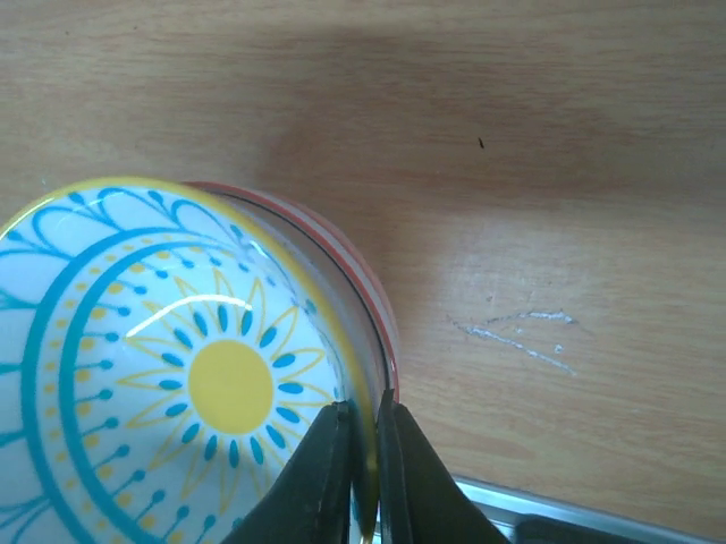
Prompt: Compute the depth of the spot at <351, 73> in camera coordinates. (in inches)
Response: 6.2 inches

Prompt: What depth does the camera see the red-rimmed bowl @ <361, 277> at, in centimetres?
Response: 11.7 centimetres

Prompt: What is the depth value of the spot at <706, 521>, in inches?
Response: 7.0 inches

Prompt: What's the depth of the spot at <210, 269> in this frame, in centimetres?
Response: 13.6 centimetres

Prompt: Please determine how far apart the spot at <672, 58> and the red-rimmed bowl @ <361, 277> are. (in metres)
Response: 0.113 metres

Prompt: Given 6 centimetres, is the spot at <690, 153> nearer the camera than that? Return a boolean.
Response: false

